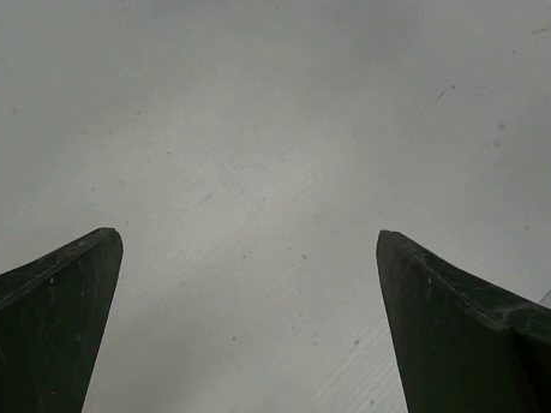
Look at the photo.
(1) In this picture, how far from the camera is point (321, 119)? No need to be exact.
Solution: around 14 inches
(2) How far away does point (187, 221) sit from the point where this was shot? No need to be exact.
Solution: around 13 inches
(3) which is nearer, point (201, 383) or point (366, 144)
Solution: point (201, 383)
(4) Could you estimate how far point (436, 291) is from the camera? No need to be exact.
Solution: around 4 inches
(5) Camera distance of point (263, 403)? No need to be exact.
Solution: around 12 inches
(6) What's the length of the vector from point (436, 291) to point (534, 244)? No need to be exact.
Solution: around 12 inches
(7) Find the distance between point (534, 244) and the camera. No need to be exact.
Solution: around 14 inches
